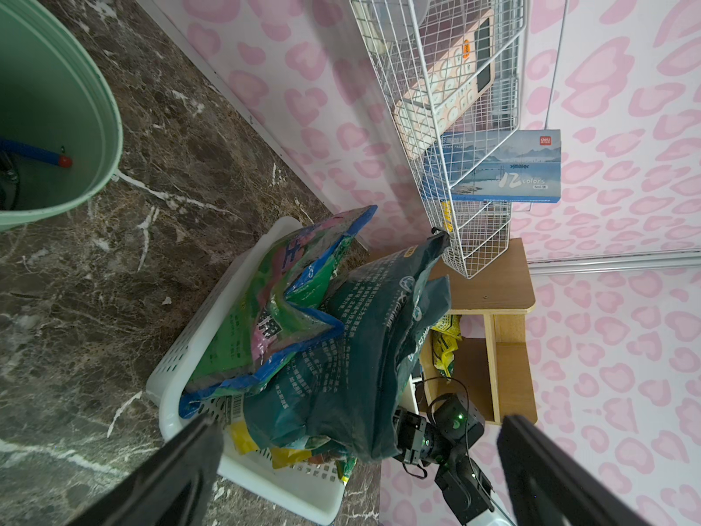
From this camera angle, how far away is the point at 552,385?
2.670 feet

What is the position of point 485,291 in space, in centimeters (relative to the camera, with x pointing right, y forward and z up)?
(27.4, 58.5, -5.3)

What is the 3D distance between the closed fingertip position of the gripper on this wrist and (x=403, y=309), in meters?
0.131

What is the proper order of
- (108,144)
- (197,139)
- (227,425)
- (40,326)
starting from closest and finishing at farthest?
(108,144) → (40,326) → (227,425) → (197,139)

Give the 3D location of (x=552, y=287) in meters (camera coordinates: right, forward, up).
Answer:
(0.628, 0.892, -0.070)

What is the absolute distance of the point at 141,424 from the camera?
30.9 centimetres

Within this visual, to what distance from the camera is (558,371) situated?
2.681 ft

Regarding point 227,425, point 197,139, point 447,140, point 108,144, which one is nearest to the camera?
point 108,144

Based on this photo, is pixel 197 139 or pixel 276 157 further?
pixel 276 157

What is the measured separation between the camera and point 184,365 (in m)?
0.249

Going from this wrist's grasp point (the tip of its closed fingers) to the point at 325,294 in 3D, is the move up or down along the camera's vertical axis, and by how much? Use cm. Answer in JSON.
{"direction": "up", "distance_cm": 2.3}

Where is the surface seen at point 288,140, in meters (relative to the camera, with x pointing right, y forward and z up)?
(-0.116, 0.556, 0.214)

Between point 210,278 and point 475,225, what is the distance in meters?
0.523

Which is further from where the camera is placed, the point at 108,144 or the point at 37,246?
the point at 37,246

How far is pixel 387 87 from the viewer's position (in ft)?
0.959

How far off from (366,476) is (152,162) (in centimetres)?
77.1

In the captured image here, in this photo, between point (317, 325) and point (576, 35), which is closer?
point (317, 325)

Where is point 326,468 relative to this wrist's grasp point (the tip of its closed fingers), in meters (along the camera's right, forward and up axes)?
(-0.040, 0.367, -0.251)

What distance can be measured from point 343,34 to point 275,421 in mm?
442

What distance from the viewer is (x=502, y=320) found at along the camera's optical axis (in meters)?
0.799

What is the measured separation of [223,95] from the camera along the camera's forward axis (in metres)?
0.437

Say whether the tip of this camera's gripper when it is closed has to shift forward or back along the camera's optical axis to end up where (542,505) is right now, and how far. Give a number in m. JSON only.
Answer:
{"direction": "back", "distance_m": 0.017}

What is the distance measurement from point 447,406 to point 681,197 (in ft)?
2.107

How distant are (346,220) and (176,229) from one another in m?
0.221

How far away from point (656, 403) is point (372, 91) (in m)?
0.963

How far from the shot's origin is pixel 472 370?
0.843 m

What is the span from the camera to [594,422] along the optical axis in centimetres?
74.8
